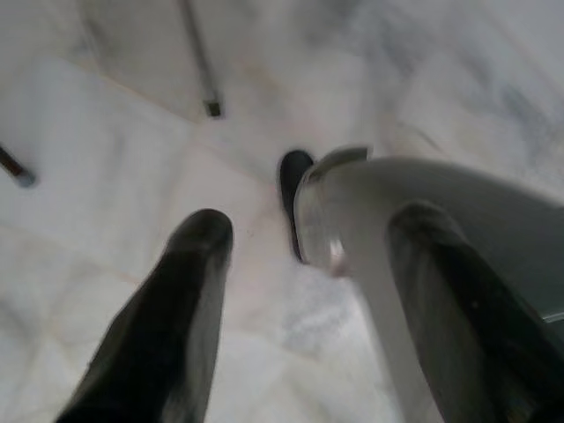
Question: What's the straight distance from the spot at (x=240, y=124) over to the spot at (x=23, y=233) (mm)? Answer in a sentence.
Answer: The vector from the spot at (x=240, y=124) to the spot at (x=23, y=233) has a length of 398 mm.

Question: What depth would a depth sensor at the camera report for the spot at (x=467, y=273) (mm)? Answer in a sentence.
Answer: Measured from the camera, the spot at (x=467, y=273) is 69 mm away.

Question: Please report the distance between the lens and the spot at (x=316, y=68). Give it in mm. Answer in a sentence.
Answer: From the viewpoint of this photo, the spot at (x=316, y=68) is 560 mm away.

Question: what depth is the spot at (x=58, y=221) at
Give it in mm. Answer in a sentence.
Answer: The camera's distance to the spot at (x=58, y=221) comes out to 574 mm.

